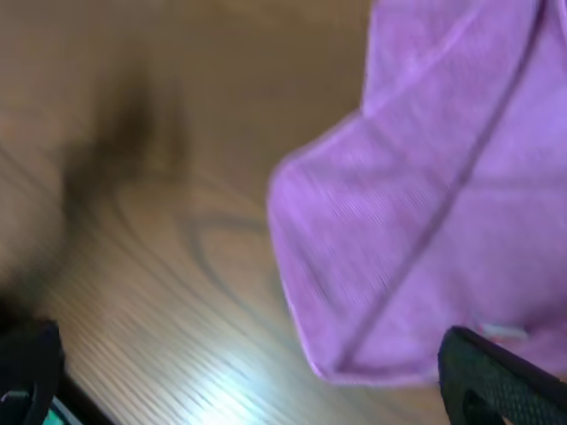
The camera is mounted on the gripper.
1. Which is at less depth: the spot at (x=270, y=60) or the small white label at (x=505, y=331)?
small white label at (x=505, y=331)
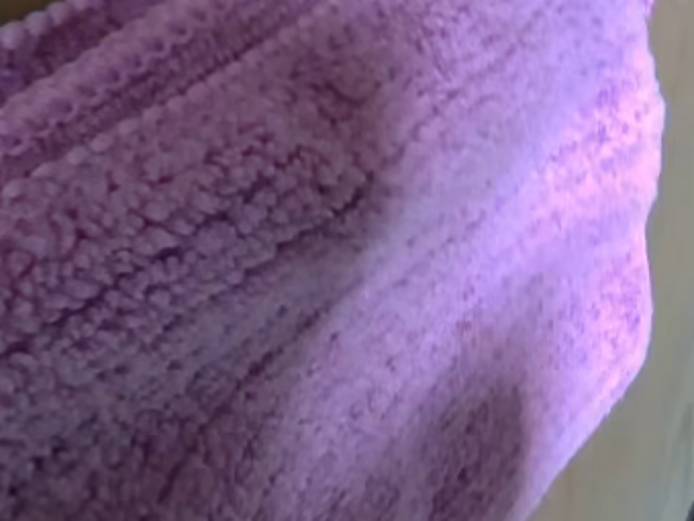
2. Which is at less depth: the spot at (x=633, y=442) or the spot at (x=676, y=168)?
spot at (x=676, y=168)
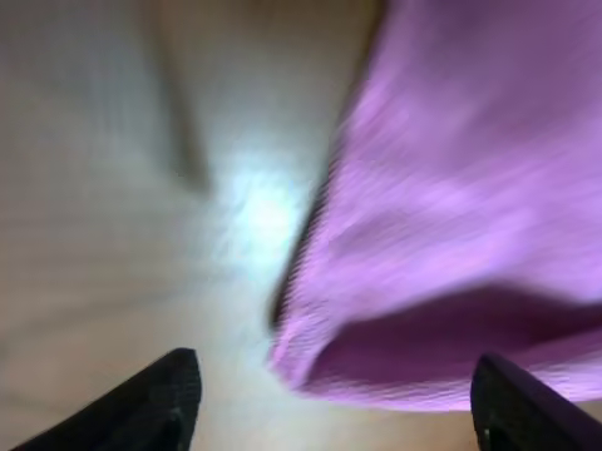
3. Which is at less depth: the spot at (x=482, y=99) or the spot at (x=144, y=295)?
spot at (x=482, y=99)
